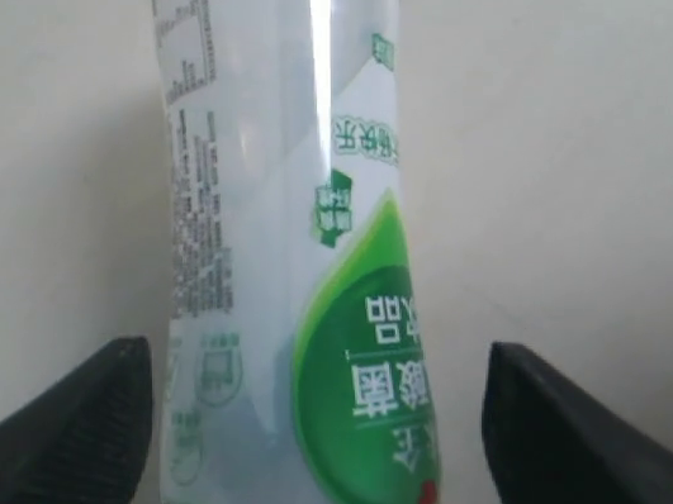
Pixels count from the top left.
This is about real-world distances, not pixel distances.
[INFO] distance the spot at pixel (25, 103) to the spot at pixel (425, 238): 14 centimeters.
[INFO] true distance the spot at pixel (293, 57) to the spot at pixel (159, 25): 4 centimeters.
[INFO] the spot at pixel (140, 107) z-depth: 21 centimeters.
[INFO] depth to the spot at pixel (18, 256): 20 centimeters.
